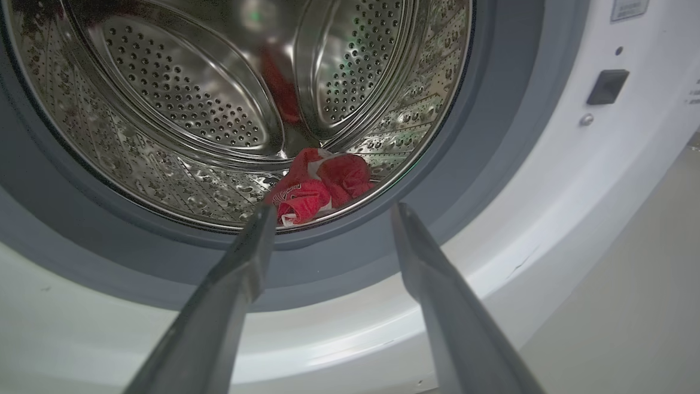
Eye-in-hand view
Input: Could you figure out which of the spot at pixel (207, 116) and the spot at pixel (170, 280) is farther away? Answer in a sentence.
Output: Of the spot at pixel (207, 116) and the spot at pixel (170, 280), the more distant from the viewpoint is the spot at pixel (207, 116).
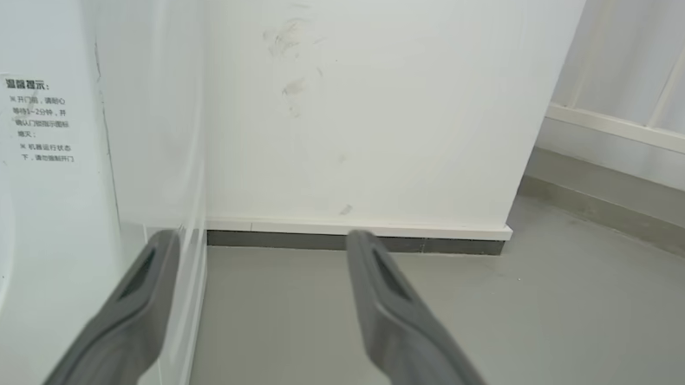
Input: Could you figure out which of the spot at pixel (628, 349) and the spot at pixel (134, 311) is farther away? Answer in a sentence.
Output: Of the spot at pixel (628, 349) and the spot at pixel (134, 311), the more distant from the viewpoint is the spot at pixel (628, 349).
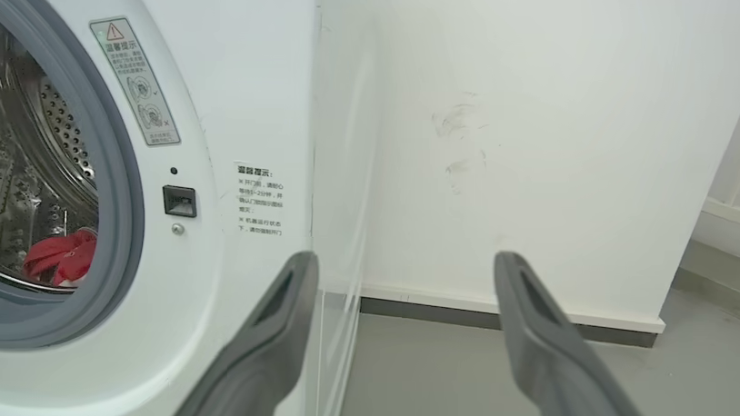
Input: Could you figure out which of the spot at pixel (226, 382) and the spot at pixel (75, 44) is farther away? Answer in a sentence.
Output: Of the spot at pixel (226, 382) and the spot at pixel (75, 44), the more distant from the viewpoint is the spot at pixel (75, 44).
